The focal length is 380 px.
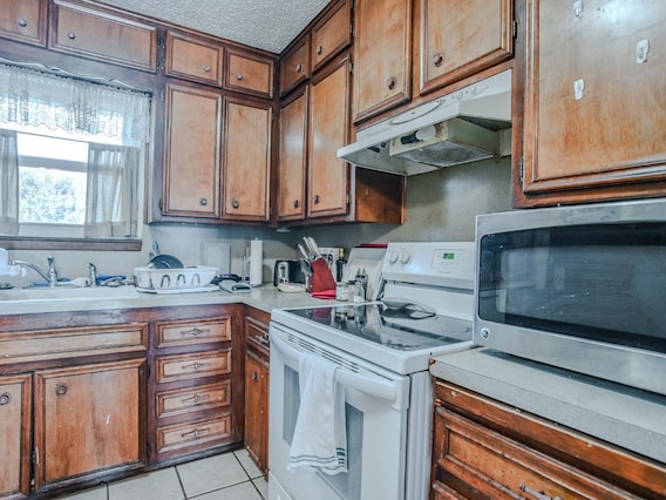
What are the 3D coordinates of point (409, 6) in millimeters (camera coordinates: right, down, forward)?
(302, -955, 1489)

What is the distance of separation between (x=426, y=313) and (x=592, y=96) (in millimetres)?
915

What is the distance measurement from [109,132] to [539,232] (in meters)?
2.30

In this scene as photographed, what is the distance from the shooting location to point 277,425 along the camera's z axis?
4.97ft

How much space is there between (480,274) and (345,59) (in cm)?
139

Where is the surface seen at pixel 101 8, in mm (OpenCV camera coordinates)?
(-1243, -1294, 2055)

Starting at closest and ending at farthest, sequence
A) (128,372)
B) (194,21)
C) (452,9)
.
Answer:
(452,9) → (128,372) → (194,21)

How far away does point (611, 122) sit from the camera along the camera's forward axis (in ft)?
2.75

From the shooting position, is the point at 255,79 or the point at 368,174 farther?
the point at 255,79

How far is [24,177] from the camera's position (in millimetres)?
2157

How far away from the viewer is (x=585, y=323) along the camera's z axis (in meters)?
0.78

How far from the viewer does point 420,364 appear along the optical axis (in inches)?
37.0

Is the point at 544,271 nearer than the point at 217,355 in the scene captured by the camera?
Yes

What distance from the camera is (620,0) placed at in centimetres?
82

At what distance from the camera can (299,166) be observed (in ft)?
7.48

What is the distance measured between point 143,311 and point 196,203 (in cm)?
76

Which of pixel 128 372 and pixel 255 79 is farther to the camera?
pixel 255 79

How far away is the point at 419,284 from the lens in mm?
1631

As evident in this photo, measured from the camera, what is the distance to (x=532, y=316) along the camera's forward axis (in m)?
0.88

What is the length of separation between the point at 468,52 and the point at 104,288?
6.99ft

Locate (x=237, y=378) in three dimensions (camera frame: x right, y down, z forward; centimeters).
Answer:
(-52, 69, 206)

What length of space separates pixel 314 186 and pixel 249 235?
84 centimetres

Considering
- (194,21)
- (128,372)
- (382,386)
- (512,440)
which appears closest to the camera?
(512,440)
